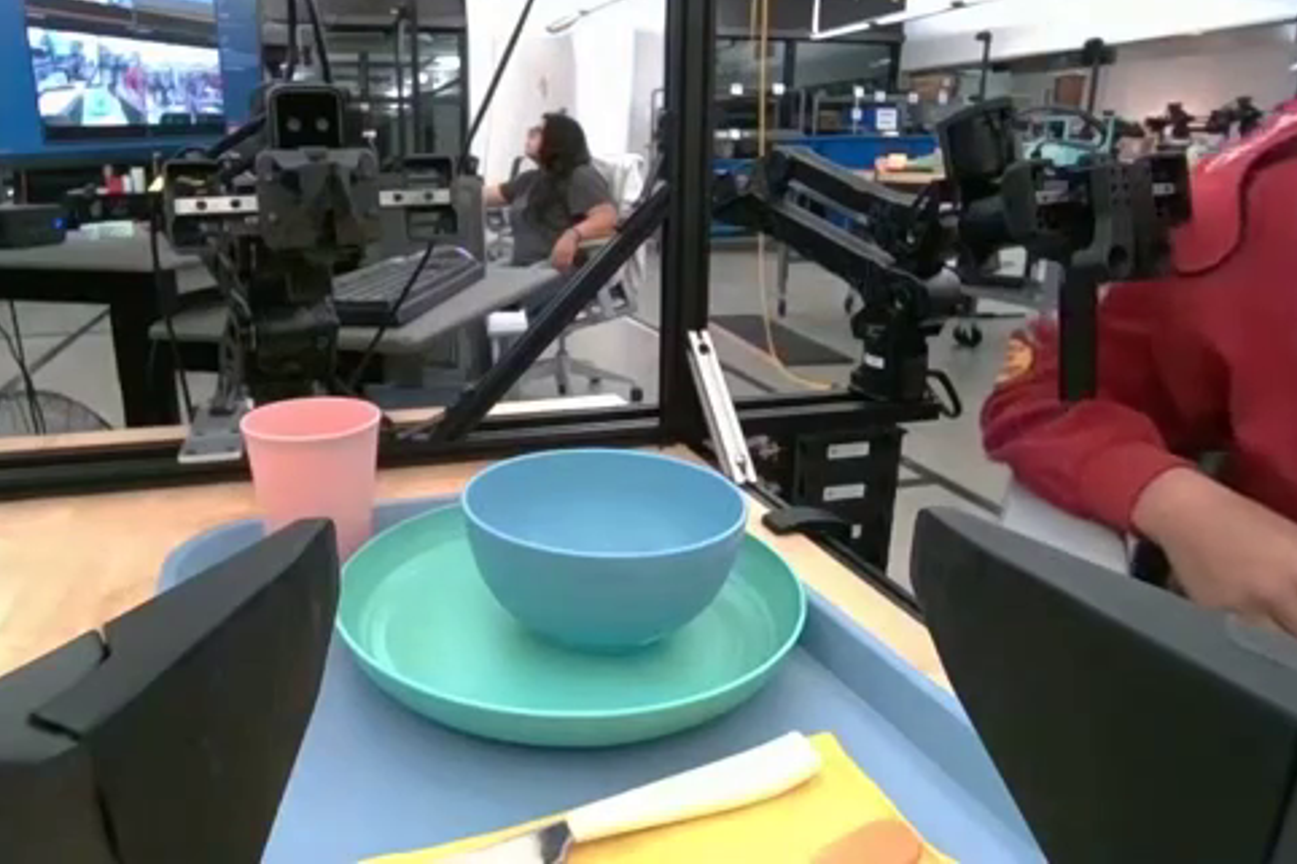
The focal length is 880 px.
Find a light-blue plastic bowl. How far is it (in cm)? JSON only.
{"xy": [604, 526], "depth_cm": 50.5}
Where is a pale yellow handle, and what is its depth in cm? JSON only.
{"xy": [749, 779], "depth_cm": 35.3}
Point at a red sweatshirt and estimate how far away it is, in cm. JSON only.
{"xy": [1244, 343], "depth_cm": 59.8}
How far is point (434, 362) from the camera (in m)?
1.05
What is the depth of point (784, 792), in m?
0.36
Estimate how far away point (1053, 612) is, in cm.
8.1
